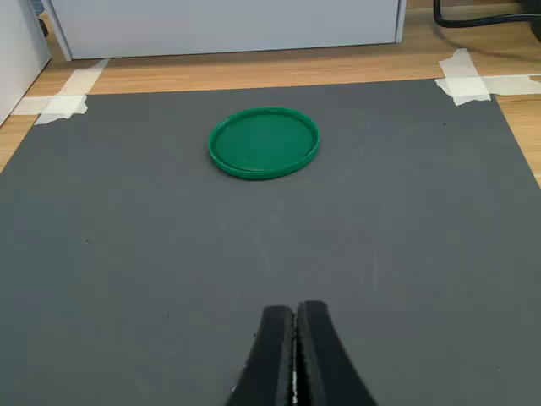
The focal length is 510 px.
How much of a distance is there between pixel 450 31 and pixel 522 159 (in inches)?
8.30

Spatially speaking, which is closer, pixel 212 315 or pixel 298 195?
pixel 212 315

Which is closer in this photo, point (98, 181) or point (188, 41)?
point (98, 181)

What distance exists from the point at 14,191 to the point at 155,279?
0.512 feet

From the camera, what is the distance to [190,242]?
339mm

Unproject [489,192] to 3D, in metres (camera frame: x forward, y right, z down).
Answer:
(0.350, 0.148, -0.007)

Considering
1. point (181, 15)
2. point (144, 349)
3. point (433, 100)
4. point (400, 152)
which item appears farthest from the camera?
point (181, 15)

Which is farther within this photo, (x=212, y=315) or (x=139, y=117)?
(x=139, y=117)

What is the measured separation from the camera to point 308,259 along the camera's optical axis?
31.9 cm

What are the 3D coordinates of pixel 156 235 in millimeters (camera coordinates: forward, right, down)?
(346, -77, 22)

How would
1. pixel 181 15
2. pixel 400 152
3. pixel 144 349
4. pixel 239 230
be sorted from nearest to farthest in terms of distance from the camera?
pixel 144 349 → pixel 239 230 → pixel 400 152 → pixel 181 15

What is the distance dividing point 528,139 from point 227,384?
286 mm

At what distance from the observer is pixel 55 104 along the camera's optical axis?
19.22 inches

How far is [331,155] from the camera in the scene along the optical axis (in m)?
0.394

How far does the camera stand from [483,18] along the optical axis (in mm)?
494

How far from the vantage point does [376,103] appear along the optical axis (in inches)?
17.40

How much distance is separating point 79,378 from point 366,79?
1.126ft

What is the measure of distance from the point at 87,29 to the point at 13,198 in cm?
22.5

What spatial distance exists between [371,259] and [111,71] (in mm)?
353

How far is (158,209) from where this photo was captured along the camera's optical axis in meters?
0.366

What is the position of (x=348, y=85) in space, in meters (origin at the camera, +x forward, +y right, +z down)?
(0.468, 0.071, -0.107)

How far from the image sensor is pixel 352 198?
1.171 ft

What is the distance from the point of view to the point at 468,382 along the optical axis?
253 millimetres
